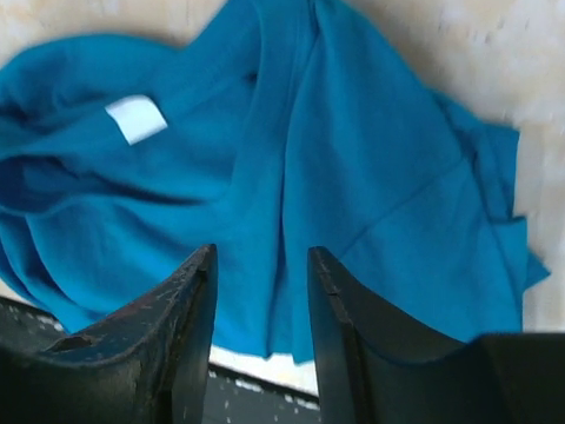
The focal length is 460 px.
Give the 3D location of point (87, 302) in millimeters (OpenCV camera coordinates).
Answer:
(-120, 55, 283)

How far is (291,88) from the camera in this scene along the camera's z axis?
0.678ft

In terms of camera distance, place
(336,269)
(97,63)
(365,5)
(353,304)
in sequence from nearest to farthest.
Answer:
(353,304) < (336,269) < (365,5) < (97,63)

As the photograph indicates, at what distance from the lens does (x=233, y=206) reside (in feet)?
0.744

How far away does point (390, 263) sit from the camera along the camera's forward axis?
8.18 inches

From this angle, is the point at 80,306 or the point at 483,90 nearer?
the point at 483,90

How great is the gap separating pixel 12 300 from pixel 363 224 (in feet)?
1.216

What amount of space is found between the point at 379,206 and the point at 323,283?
0.329 feet

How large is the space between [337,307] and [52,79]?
258 millimetres

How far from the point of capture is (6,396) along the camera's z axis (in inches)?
1.38

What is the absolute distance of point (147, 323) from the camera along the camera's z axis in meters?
0.086

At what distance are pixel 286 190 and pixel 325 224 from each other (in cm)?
2.3

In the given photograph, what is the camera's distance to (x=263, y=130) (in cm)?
21.1

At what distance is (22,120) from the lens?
285 millimetres

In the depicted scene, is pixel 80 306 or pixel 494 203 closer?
pixel 494 203

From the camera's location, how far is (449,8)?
205mm

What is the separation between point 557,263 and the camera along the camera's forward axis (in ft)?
0.714

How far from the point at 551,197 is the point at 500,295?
0.167 feet

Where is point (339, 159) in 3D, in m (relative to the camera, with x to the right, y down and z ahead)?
(0.025, -0.023, 0.203)

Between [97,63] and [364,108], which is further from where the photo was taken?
[97,63]

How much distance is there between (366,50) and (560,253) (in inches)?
5.14

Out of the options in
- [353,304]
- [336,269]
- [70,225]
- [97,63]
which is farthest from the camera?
[70,225]

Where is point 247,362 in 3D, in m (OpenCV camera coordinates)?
(-0.024, 0.102, 0.320)
